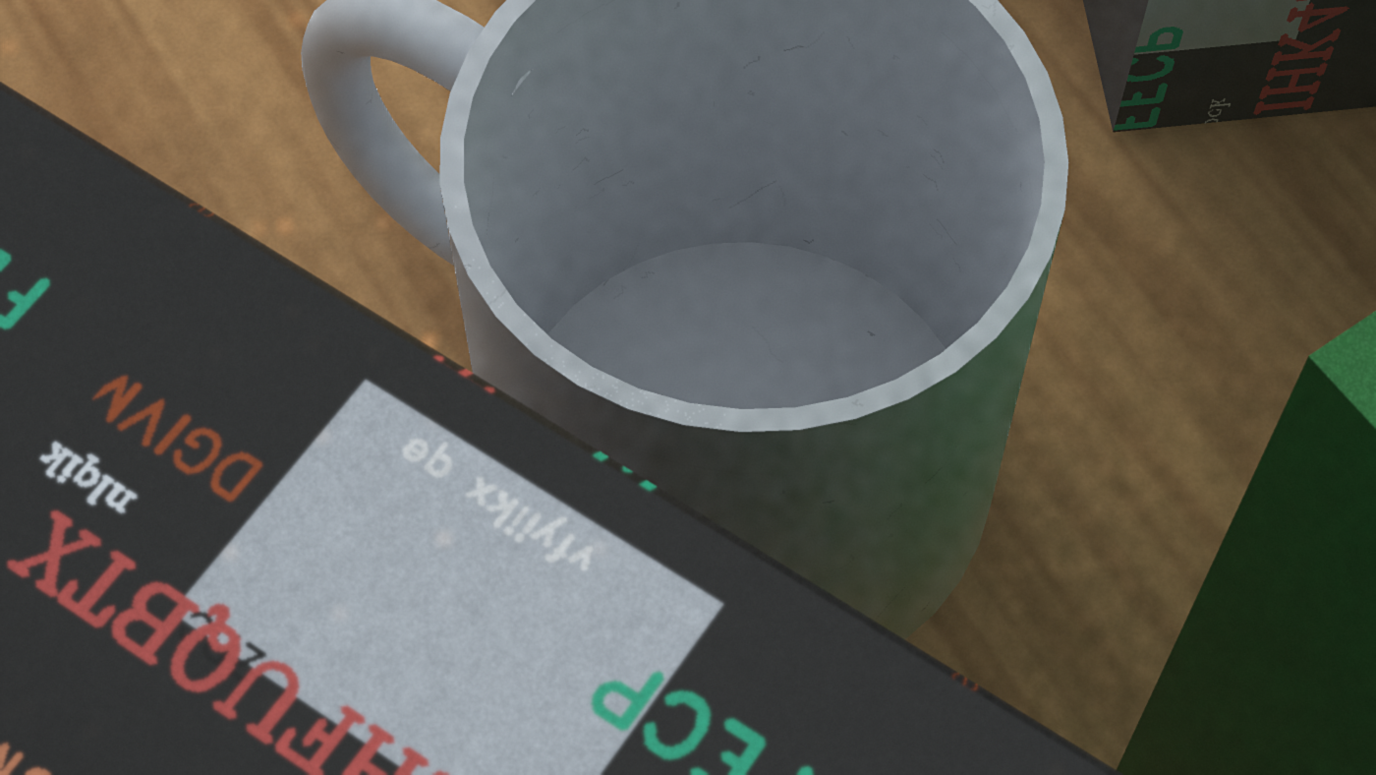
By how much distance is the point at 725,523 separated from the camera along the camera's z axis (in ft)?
1.041

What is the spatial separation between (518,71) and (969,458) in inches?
3.12

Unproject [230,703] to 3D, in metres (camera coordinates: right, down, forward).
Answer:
(-0.028, 0.019, 0.151)

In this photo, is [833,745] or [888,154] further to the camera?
[888,154]

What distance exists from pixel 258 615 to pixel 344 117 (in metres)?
0.220

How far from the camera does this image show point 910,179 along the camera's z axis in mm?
368

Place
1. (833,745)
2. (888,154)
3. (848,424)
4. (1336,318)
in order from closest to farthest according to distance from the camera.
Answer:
1. (833,745)
2. (848,424)
3. (888,154)
4. (1336,318)

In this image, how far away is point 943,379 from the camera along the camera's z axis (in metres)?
0.297

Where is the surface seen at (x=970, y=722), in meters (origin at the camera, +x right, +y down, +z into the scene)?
(0.017, 0.020, 0.150)

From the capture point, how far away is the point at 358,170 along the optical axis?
0.375 meters

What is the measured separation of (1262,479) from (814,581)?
11.9cm

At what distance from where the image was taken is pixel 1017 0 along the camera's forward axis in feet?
1.410

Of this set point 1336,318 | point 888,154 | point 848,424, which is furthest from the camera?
point 1336,318

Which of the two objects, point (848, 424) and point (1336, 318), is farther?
point (1336, 318)

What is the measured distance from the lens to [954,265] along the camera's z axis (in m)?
0.373

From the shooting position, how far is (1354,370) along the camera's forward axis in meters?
0.204

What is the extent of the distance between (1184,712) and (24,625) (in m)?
0.152

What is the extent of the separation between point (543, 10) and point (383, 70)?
0.103 m

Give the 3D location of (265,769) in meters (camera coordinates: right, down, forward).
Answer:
(-0.025, 0.023, 0.149)

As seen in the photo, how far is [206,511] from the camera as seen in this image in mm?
157

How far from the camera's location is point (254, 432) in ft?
0.523

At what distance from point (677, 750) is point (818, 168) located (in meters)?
0.238

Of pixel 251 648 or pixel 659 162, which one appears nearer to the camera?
pixel 251 648
